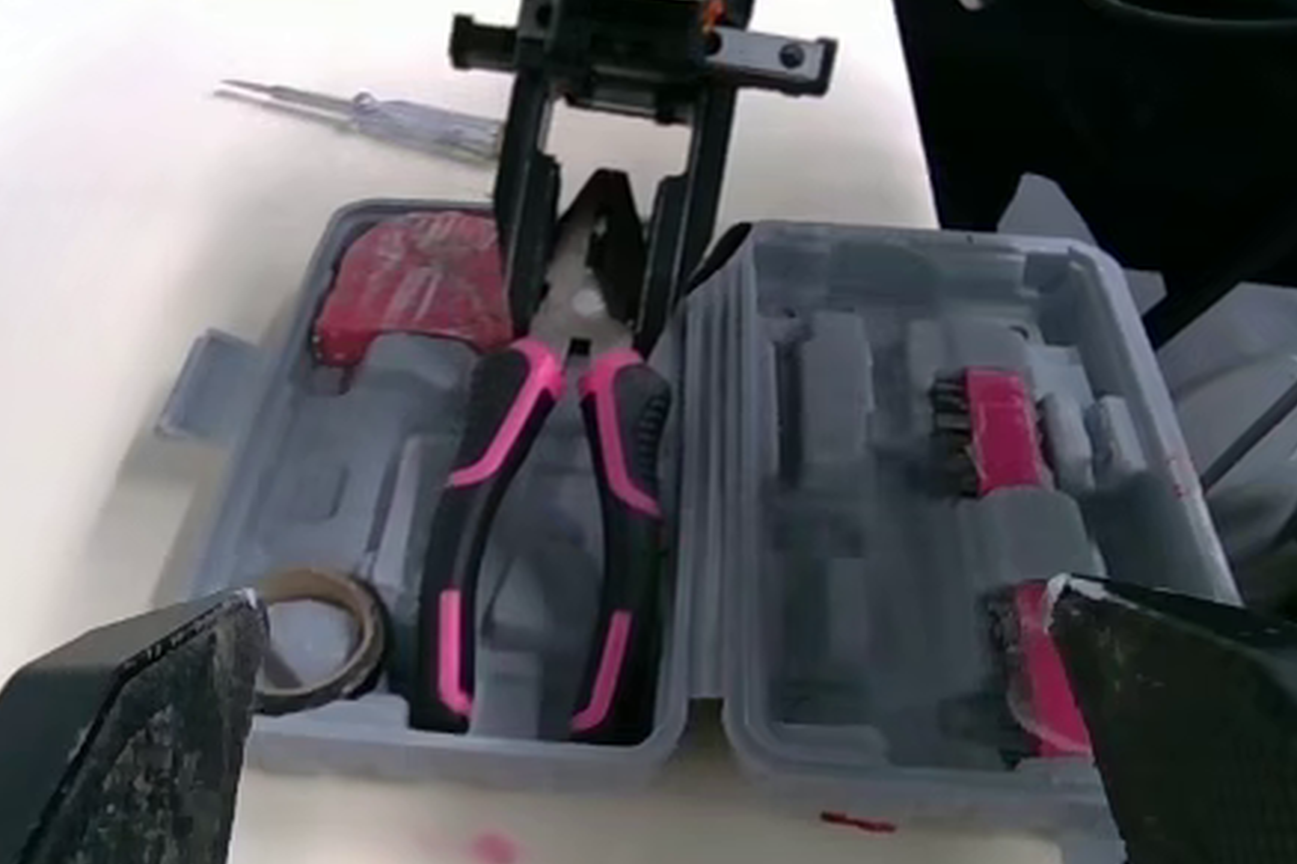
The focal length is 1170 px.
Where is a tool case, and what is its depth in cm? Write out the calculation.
Location: (835, 580)
Endpoints: (223, 487), (1218, 544)
Size in the image = sqrt((1218 - 223)^2 + (544 - 487)^2) = 997 px
True size: about 24.5 cm
Distance from the camera = focal length * true size / size in the image = 1170 * 24.5 / 997 = 28.8 cm
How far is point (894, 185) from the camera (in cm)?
41.4
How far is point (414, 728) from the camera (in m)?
0.257
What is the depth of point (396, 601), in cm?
27.6
